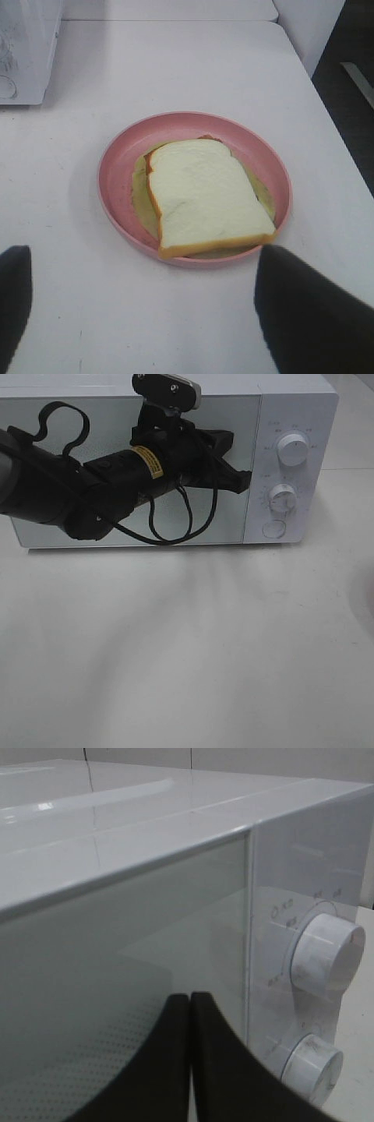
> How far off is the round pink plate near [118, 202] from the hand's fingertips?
roughly 30.8cm
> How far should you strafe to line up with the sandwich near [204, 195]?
right 6.3cm
